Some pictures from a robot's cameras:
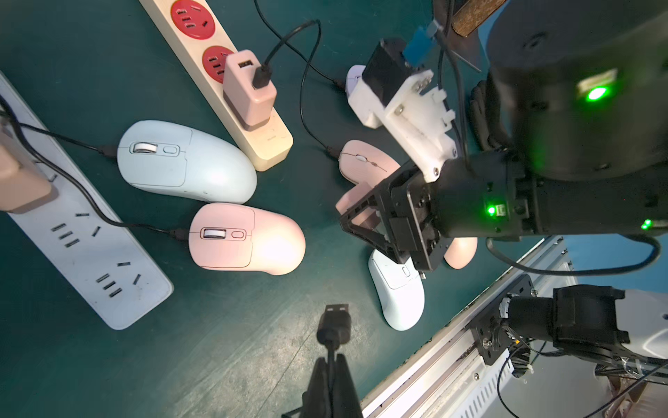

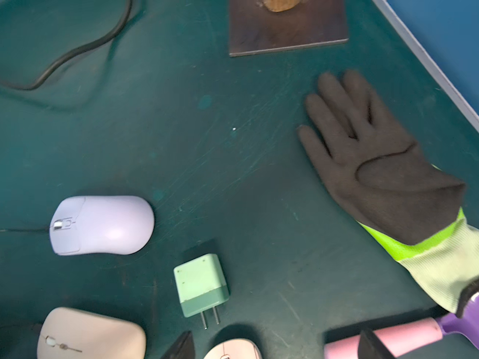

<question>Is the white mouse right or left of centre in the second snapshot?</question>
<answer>left</answer>
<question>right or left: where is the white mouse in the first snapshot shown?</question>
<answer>left</answer>
